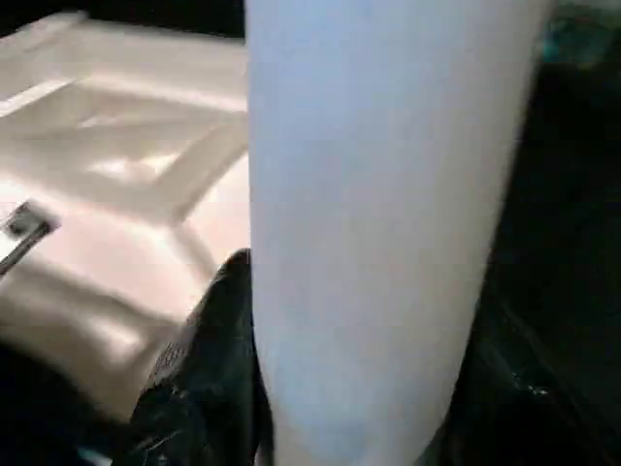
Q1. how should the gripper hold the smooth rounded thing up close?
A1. gently but firmly, around its sides

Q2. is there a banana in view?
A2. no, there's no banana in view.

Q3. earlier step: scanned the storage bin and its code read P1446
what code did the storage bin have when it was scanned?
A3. the bin's code was P1446.

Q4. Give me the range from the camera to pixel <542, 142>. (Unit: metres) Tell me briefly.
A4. Pixel <542, 142> sits 0.278 meters from the camera.

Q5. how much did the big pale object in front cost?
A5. i can't tell its price from a photo.

